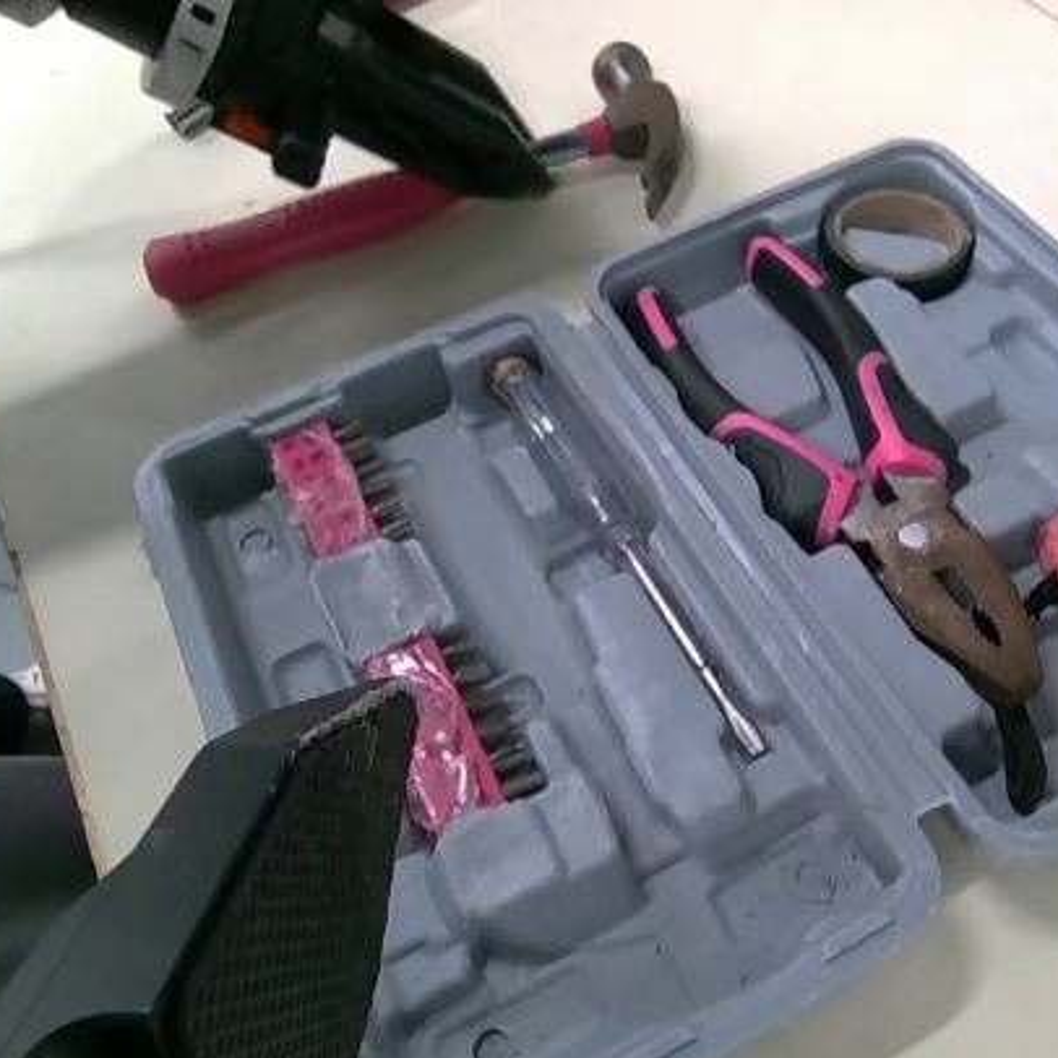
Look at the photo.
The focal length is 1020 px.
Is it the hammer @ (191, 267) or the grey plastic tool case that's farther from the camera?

The hammer is further.

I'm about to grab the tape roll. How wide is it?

About 0.045 m across.

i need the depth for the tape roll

0.301 m or so.

